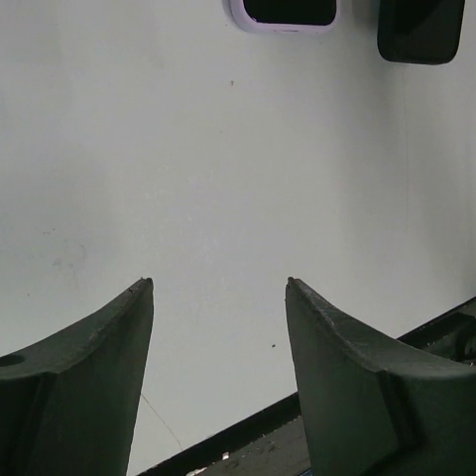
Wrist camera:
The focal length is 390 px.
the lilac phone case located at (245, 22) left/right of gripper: Right
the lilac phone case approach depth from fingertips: 15.8 cm
